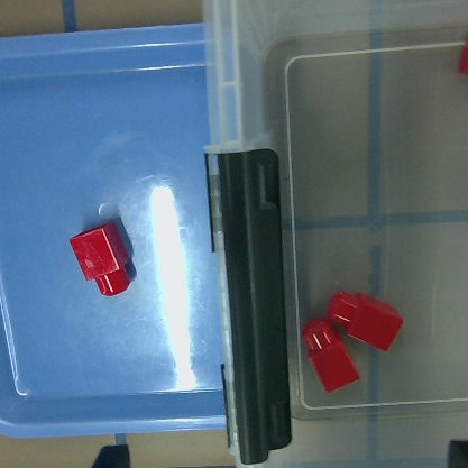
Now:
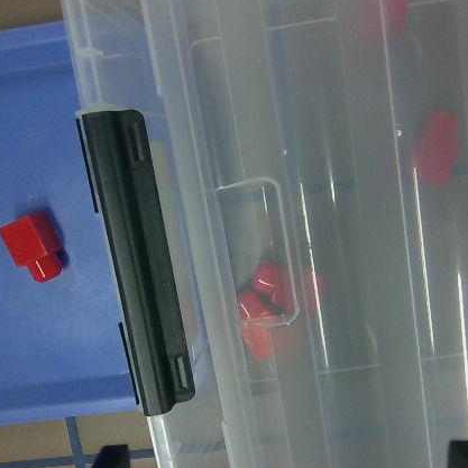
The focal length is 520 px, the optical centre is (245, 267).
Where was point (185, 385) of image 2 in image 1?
[283, 432]
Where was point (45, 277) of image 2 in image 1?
[113, 292]
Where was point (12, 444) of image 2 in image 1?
[58, 454]
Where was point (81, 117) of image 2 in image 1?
[215, 154]
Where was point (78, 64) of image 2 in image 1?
[219, 97]
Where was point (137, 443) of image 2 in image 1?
[186, 462]
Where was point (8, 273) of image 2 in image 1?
[70, 281]
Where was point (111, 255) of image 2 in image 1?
[229, 299]
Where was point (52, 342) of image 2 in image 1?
[109, 355]
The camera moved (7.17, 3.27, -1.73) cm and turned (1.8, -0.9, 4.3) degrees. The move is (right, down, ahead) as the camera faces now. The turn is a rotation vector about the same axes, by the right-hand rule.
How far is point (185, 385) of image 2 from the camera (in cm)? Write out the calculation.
Match in image 1: (283, 432)
Lens distortion: small
Corrected for the turn = (283, 432) rotated by (-1.8, 0.9, -4.3) degrees = (305, 447)
Shift in x = 305 - 185 = 120 px
Pixels from centre = 305 - 245 = 60 px
Depth = (focal length × move right - pixels from centre × move ahead) / shift = (520 × 7.17 - 60 × (-1.73)) / 120 = (3728.4 - (-103.8)) / 120 = 3832.2 / 120 = 31.9 cm
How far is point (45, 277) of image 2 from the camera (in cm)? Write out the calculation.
Match in image 1: (113, 292)
Lens distortion: small
Corrected for the turn = (113, 292) rotated by (-1.8, 0.9, -4.3) degrees = (124, 318)
Shift in x = 124 - 45 = 79 px
Pixels from centre = 124 - 245 = -121 px
Depth = (focal length × move right - pixels from centre × move ahead) / shift = (520 × 7.17 - (-121) × (-1.73)) / 79 = (3728.4 - 209.33) / 79 = 3519.07 / 79 = 44.5 cm
